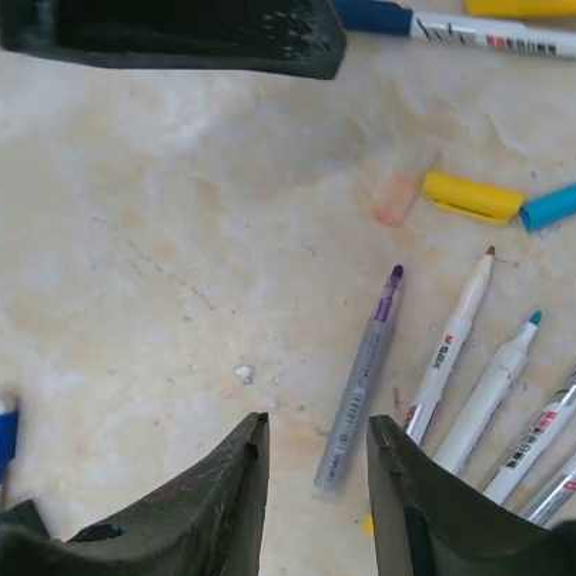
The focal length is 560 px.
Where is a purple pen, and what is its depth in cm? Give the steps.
Location: (378, 335)
Edge pixels: (322, 498), (401, 267)
Apparent size = sqrt((401 - 322)^2 + (498 - 267)^2) = 244 px
Real size ≈ 10.7 cm
Depth = focal length * real size / apparent size = 560 * 10.7 / 244 = 24.6 cm
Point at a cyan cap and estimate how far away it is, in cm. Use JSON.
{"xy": [573, 198], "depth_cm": 23.1}
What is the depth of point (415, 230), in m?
0.244
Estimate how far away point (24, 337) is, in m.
0.253
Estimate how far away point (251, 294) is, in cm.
24.7
